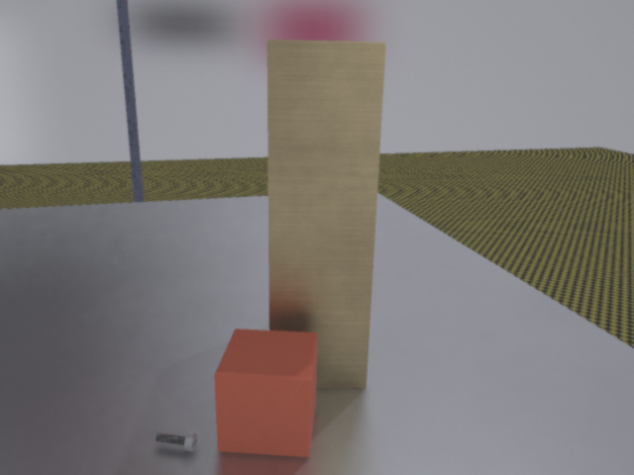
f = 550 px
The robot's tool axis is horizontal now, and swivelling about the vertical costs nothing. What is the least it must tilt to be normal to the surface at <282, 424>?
about 0°
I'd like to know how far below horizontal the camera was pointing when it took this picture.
about 18°
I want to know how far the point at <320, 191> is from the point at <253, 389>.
about 95 millimeters
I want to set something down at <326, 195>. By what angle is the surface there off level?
about 90°
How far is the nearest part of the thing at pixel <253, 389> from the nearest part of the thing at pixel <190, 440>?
about 10 millimeters
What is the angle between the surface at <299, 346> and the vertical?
about 90°
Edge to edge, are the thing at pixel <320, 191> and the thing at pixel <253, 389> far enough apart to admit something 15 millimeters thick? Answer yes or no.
no
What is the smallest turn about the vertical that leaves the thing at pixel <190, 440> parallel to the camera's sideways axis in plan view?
about 11°
